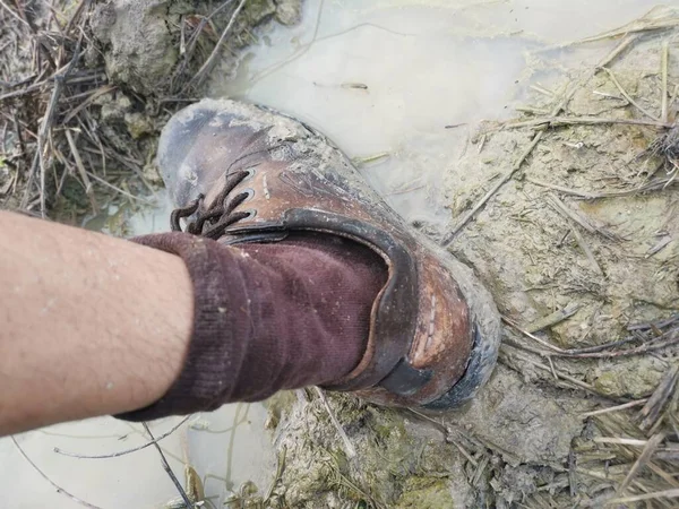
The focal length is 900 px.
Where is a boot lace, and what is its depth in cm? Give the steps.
Position in the image: (213, 212)
Edge pixels: (173, 231), (248, 174)
Apparent size = √((248 - 173)² + (231 - 174)²) = 94 px
Real size ≈ 6.9 cm
Depth = focal length · real size / apparent size = 900 · 6.9 / 94 = 66.1 cm
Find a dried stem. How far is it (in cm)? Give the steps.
Position in the image: (123, 451)
Edge pixels: (54, 451), (190, 416)
Apparent size = √((190 - 54)² + (451 - 416)²) = 140 px
Real size ≈ 10.6 cm
Depth = focal length · real size / apparent size = 900 · 10.6 / 140 = 68.1 cm
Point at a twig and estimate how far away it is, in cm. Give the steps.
Position in the image: (534, 140)
Edge pixels: (444, 244), (632, 36)
Apparent size = √((632 - 444)² + (244 - 36)²) = 280 px
Real size ≈ 20.3 cm
Depth = focal length · real size / apparent size = 900 · 20.3 / 280 = 65.2 cm
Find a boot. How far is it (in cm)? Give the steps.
Position in the image: (335, 201)
Edge pixels: (179, 113), (484, 378)
Apparent size = √((484 - 179)² + (378 - 113)²) = 404 px
Real size ≈ 28.2 cm
Depth = focal length · real size / apparent size = 900 · 28.2 / 404 = 62.8 cm
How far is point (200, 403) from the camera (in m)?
0.47
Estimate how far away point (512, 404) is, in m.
0.64
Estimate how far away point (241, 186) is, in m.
0.69
